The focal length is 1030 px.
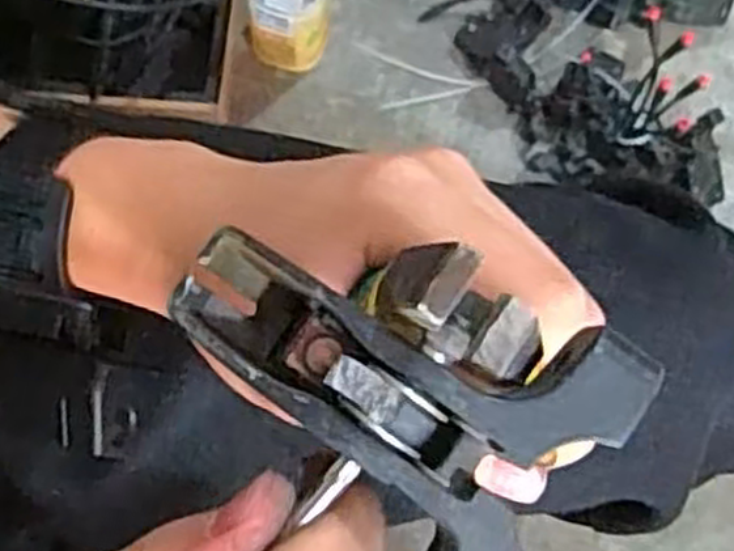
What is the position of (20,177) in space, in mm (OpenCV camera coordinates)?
(-94, -26, 280)

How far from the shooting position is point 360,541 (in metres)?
0.16

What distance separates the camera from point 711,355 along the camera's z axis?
1.090 ft

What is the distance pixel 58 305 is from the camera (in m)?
0.30

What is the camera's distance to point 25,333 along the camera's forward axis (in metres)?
0.31

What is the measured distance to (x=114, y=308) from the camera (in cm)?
30.1

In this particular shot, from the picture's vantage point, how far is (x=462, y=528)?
0.15 meters

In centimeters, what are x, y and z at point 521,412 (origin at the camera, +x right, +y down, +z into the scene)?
(2.3, 2.0, 15.0)

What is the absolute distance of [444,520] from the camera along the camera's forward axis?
14.8cm

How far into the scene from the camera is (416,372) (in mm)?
151

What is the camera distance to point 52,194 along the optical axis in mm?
280
